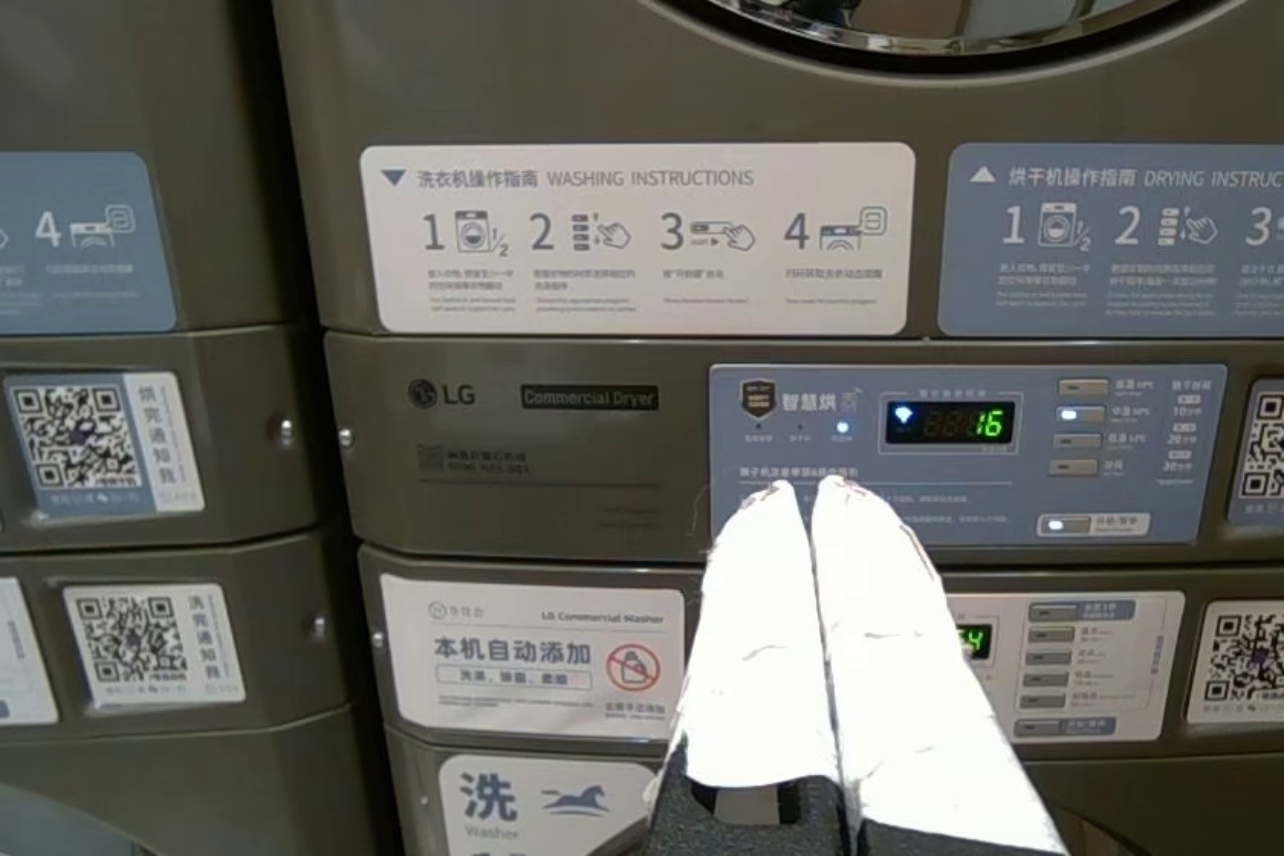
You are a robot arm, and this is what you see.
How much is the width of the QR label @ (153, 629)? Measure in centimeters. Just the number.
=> 9.8
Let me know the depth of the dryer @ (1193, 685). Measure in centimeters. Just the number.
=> 61.7
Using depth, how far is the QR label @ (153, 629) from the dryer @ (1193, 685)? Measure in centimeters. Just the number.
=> 65.7
